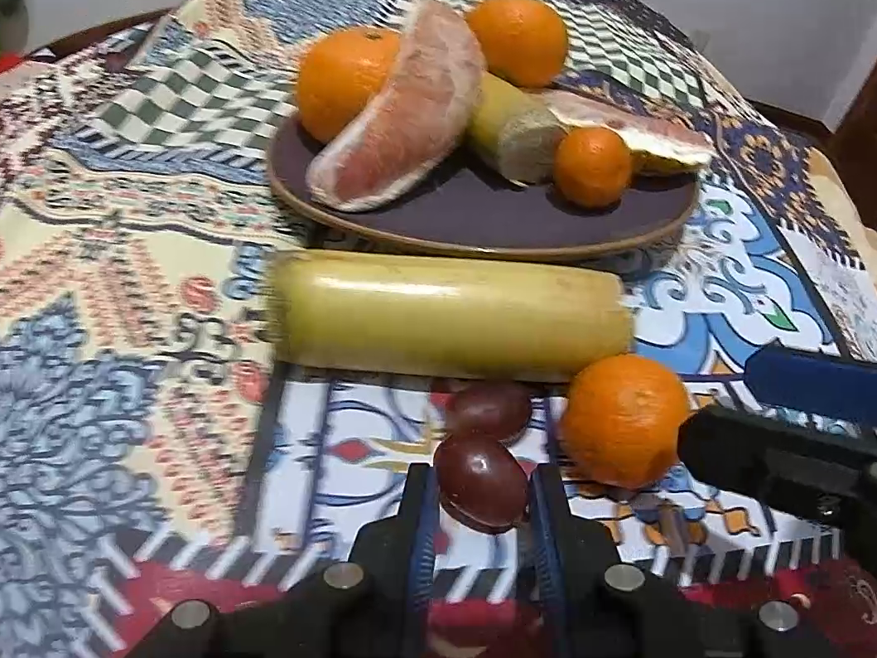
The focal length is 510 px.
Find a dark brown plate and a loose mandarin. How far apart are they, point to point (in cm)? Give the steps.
Dark brown plate: at (488, 222), depth ≈ 18.8 cm
Loose mandarin: at (622, 418), depth ≈ 12.4 cm
Offset across the image ≈ 7.3 cm
Depth offset = 18.8 - 12.4 = 6.4 cm
Straight-line distance = sqrt(offset across the image^2 + depth offset^2) = sqrt(7.3^2 + 6.4^2) = 9.7 cm
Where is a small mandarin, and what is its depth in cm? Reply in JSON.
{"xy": [593, 163], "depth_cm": 18.3}
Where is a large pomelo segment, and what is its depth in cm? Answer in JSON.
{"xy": [404, 123], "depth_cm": 17.2}
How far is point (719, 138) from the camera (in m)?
0.287
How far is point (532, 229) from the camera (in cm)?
18.7
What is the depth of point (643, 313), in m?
0.180
